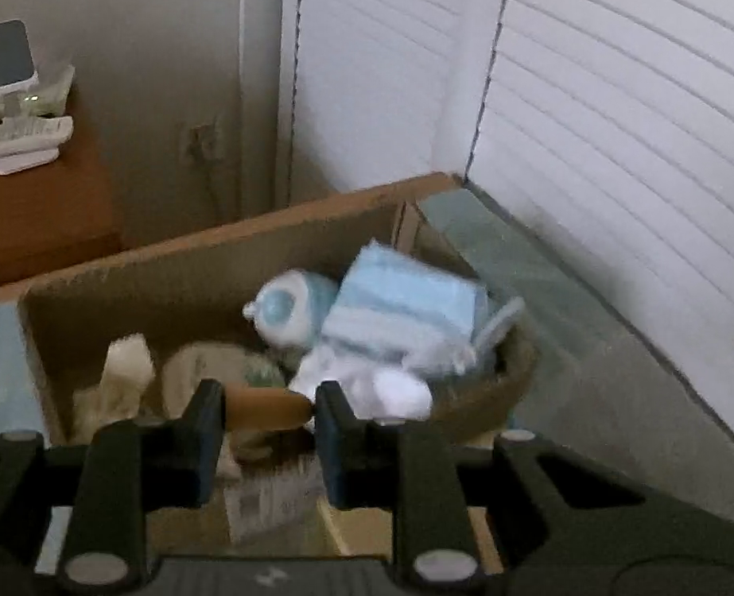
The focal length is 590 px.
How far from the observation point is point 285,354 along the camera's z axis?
12.32 inches

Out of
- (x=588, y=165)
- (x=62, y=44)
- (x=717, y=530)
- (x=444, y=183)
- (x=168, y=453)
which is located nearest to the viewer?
(x=717, y=530)

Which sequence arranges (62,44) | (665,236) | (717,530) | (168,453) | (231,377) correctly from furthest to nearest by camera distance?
(62,44) → (665,236) → (231,377) → (168,453) → (717,530)

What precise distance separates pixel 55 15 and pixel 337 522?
767 millimetres

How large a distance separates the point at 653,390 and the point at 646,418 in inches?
1.03

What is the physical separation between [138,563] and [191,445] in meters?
0.037

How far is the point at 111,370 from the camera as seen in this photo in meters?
0.245

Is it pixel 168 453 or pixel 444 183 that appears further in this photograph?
pixel 444 183

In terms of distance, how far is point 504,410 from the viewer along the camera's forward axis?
0.282 meters

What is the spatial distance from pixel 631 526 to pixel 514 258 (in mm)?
370

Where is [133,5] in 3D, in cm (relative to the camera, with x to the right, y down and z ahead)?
(-32.0, -41.7, 71.8)

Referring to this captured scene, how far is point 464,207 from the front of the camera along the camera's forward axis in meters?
0.474

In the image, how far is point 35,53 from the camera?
2.186 ft

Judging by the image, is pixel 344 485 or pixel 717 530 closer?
pixel 717 530

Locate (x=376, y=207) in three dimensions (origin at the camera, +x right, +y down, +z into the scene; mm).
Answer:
(6, -52, 340)

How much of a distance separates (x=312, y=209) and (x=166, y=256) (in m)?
0.179

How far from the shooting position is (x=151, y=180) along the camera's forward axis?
0.928 m

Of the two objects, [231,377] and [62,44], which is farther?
[62,44]

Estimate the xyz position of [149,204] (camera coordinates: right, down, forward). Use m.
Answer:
(-0.370, -0.159, 0.956)

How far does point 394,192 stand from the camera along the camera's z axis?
47.4cm

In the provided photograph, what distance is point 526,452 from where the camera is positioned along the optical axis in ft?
0.310

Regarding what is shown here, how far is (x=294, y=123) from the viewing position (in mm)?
908

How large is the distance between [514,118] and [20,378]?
40.6cm
